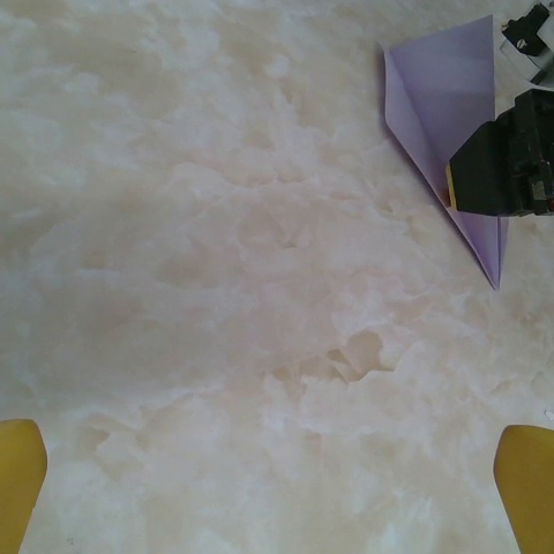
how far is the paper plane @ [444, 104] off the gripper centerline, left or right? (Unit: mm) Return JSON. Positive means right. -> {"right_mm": 136}
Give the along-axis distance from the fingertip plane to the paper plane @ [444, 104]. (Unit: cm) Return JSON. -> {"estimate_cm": 30.6}
